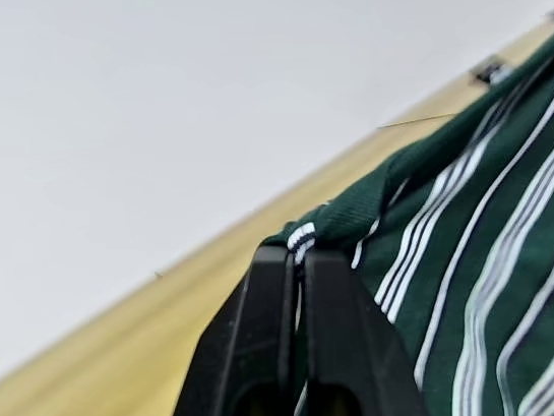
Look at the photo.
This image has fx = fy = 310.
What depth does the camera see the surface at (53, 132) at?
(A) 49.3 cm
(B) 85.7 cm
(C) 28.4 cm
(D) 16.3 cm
A
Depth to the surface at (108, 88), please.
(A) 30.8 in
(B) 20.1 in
B
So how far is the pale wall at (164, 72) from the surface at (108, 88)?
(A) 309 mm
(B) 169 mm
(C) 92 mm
C
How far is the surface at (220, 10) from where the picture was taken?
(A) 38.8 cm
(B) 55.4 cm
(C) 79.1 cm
B
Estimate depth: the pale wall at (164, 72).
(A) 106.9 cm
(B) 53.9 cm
B
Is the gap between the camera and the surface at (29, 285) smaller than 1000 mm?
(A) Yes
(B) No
A
